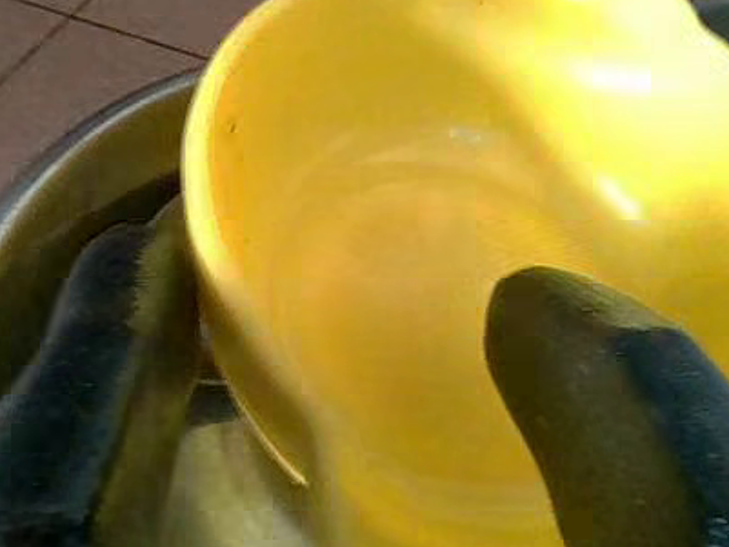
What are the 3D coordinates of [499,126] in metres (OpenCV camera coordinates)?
(0.030, -0.033, 0.165)

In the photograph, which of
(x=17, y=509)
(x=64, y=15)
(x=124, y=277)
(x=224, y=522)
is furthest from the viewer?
(x=64, y=15)

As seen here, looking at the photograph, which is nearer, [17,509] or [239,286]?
[17,509]

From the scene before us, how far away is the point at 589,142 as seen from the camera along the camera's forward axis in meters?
0.16

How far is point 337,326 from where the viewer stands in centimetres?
14.1

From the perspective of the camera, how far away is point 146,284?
0.255ft

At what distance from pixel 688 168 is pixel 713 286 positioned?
0.083 feet

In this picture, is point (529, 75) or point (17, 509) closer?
point (17, 509)

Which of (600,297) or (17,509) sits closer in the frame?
(17,509)

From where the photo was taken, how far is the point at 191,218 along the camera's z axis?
92 millimetres

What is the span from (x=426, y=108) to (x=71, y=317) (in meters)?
0.11

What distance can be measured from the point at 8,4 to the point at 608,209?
189mm

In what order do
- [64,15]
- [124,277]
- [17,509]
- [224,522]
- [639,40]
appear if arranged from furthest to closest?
1. [64,15]
2. [639,40]
3. [224,522]
4. [124,277]
5. [17,509]

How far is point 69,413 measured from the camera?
6.1cm

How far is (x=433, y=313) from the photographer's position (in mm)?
148

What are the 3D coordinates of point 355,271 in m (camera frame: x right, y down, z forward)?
(-0.002, -0.001, 0.148)

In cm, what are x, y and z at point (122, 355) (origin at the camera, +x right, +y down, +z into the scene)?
(-2.3, 0.8, 6.7)

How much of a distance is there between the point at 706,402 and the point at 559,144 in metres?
0.10

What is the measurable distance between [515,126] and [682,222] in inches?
1.58

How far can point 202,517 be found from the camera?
0.13m

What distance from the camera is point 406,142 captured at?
161 mm

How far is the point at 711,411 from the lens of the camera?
0.224 ft

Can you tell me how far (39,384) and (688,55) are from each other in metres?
0.14
